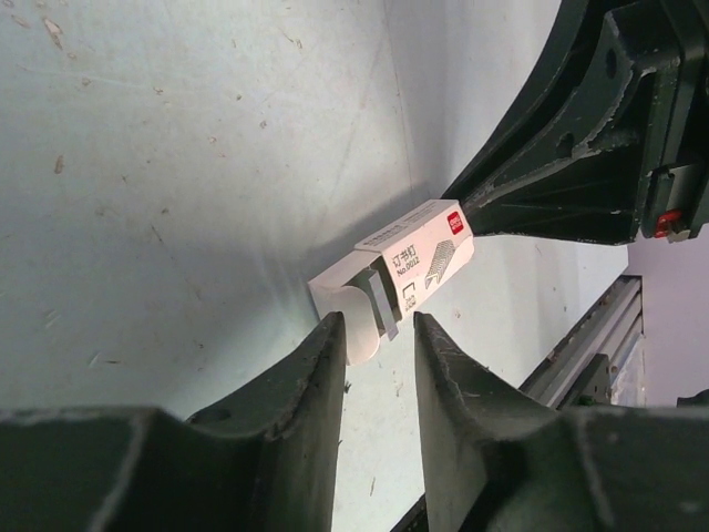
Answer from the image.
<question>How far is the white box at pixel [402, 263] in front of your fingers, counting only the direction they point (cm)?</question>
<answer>Close to 3.1 cm.</answer>
